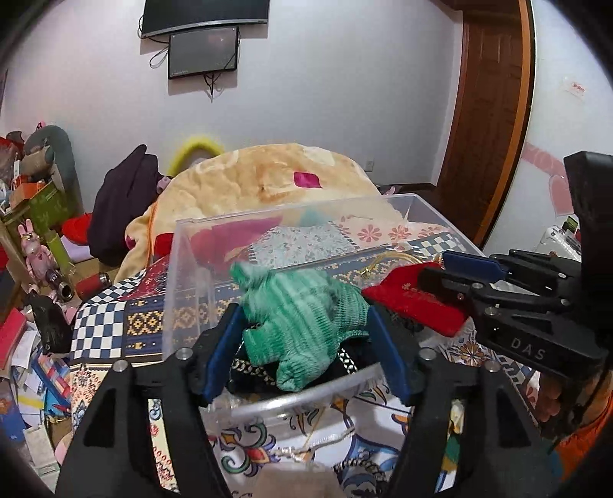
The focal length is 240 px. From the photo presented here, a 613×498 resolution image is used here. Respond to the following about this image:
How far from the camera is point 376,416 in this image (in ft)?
0.456

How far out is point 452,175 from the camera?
1903mm

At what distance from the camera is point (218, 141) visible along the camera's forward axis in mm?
1287

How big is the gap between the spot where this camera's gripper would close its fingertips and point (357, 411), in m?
0.098

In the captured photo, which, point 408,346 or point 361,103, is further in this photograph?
point 361,103

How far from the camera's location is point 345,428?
133mm

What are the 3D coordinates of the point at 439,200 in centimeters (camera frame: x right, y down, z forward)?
(135.2, -47.8, 210.9)

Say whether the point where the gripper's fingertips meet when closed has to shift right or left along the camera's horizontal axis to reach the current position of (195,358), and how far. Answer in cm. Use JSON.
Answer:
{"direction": "left", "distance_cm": 4.1}

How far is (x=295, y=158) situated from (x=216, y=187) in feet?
0.897

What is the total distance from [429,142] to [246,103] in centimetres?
168.1

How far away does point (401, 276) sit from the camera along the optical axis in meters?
0.167

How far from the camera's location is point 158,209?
57.0 centimetres

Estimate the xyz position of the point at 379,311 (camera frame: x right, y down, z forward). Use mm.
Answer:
(34, 30, 103)

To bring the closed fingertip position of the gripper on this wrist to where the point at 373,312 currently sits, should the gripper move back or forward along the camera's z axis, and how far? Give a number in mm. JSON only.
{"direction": "back", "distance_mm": 26}

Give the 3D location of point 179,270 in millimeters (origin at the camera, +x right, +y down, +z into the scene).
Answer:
(-90, 16, 148)

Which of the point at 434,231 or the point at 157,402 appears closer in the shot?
the point at 157,402

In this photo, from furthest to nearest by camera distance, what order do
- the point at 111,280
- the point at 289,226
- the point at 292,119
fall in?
the point at 292,119 > the point at 111,280 > the point at 289,226

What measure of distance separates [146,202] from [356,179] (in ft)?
2.297

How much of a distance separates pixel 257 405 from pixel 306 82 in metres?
1.609

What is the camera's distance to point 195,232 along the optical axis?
0.190 m

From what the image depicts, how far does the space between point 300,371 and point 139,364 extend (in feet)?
0.528

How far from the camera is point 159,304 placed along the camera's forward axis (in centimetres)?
20.4

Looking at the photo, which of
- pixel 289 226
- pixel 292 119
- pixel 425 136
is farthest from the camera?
pixel 425 136

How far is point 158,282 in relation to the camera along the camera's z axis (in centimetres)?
28.4

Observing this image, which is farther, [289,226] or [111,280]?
[111,280]

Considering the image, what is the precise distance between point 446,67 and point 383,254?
7.639ft

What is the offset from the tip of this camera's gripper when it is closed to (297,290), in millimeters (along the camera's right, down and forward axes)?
(-5, -11, -2)
